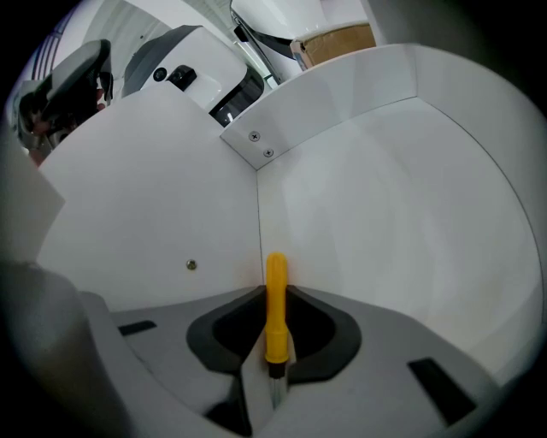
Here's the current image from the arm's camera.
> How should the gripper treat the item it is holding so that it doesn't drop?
Keep a firm, steady grip on it.
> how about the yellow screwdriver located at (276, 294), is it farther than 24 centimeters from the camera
No.
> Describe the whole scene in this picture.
A wide-angle camera looks past a gripper into a mostly white space with smooth panels and a curved rim. The gripper's dark pads are closed around a tool, and white and grey equipment and a piece of brown material can be seen in the background.
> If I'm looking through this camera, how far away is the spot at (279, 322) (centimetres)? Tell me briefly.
About 9.9 centimeters.
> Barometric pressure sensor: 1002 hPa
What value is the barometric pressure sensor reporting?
1002 hPa
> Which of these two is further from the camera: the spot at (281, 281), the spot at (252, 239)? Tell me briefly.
the spot at (252, 239)
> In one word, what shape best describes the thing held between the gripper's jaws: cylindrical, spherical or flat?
Cylindrical
